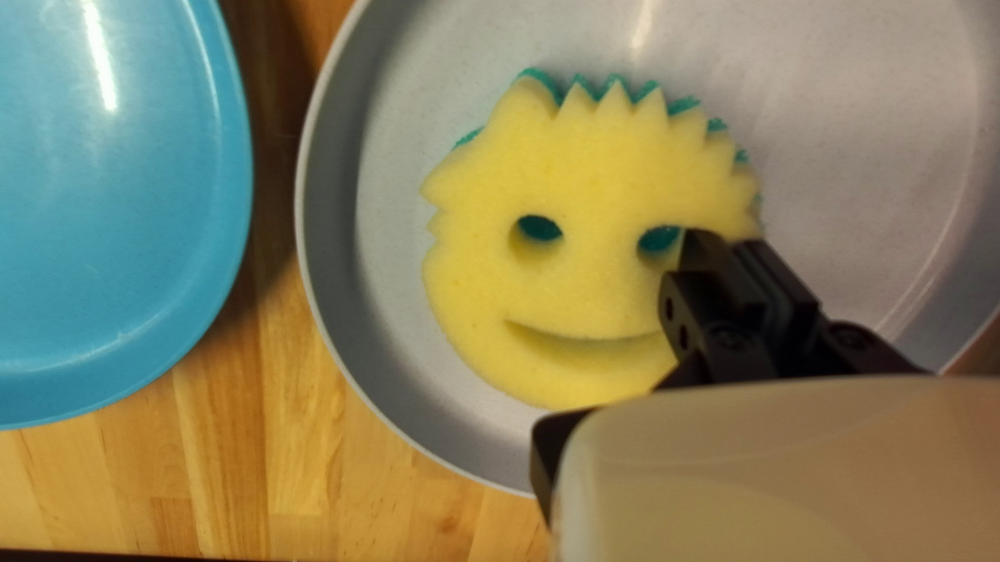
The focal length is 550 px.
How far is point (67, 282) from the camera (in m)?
0.199
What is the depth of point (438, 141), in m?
0.181
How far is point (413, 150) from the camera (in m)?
0.182
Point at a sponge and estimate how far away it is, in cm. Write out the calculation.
Position in the image: (594, 281)
Opposite edges: (481, 376), (664, 97)
Apparent size = √((664 − 481)² + (376 − 97)²) = 334 px
True size ≈ 9.4 cm
Distance from the camera = focal length × true size ÷ apparent size = 550 × 9.4 ÷ 334 = 15.5 cm
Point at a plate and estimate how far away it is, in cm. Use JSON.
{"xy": [405, 124], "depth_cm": 17.7}
